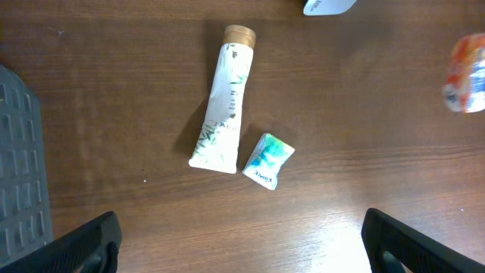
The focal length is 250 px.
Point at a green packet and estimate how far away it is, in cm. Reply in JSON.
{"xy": [273, 152], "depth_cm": 36.3}
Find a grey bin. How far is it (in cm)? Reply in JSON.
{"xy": [26, 224], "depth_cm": 26.3}
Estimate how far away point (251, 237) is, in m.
0.387
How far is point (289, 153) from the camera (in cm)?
37.5
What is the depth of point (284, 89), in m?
0.411
